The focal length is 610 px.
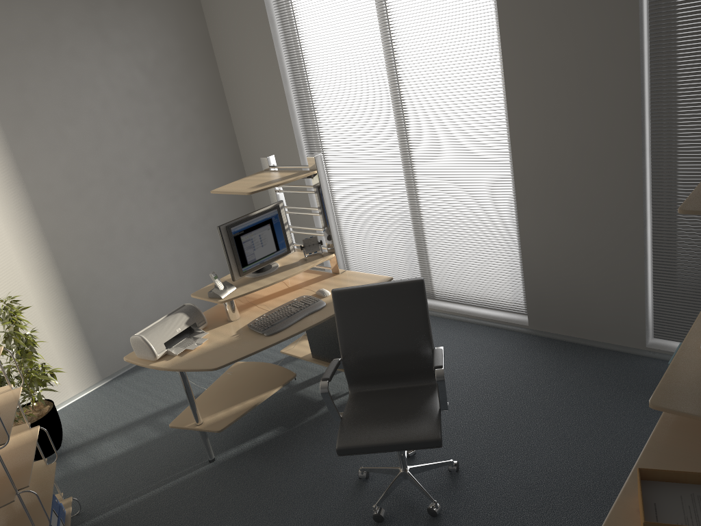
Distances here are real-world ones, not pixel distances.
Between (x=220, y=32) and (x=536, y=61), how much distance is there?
2.92 m

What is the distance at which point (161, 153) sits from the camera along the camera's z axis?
203 inches

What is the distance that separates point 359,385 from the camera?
324cm

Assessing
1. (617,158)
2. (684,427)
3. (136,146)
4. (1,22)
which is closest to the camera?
(684,427)

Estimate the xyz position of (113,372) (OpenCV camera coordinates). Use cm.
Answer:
(-197, 91, 504)

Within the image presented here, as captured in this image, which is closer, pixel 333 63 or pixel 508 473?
pixel 508 473

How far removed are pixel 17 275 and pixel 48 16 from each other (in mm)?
1889

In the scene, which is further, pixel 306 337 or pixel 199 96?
pixel 199 96

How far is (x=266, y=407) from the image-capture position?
13.7 ft

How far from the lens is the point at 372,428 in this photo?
9.32 ft

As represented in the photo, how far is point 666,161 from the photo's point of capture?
135 inches

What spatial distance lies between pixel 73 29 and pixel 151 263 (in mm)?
1906

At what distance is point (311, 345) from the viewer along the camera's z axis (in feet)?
14.3

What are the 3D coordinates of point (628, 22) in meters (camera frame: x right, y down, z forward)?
(1.47, -1.27, 3.21)

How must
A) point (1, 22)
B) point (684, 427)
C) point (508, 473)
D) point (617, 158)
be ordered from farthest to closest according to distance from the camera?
point (1, 22)
point (617, 158)
point (508, 473)
point (684, 427)

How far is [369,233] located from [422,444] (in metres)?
2.68

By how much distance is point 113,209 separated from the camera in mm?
4895

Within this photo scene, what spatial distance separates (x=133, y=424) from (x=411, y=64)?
10.5 feet

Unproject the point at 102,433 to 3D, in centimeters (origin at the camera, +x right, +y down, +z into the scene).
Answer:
(-175, 120, 428)

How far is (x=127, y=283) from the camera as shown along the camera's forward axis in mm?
5054

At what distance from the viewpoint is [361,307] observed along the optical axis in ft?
10.3

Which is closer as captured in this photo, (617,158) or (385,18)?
(617,158)

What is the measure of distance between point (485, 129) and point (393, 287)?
169cm
